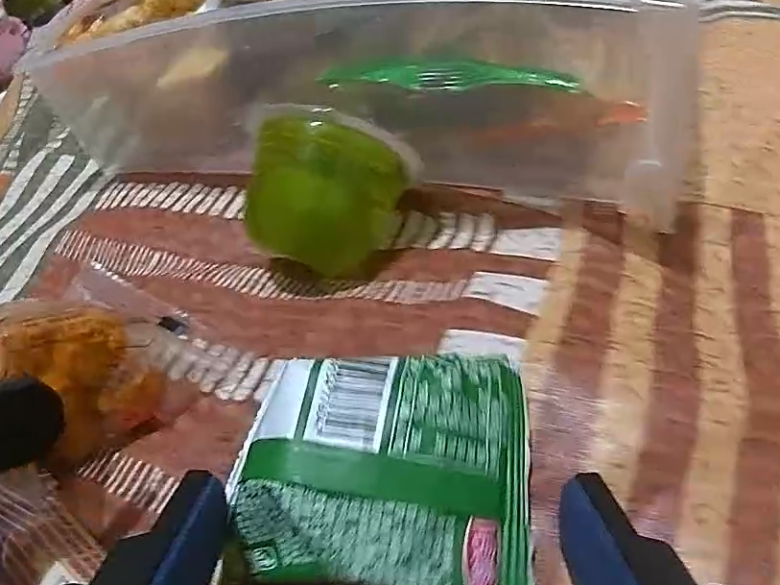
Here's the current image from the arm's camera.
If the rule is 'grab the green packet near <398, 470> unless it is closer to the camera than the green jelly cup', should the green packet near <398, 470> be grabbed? no
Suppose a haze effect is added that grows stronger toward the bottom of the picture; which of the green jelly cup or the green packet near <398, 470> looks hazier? the green packet
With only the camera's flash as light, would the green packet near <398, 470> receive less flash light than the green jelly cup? no
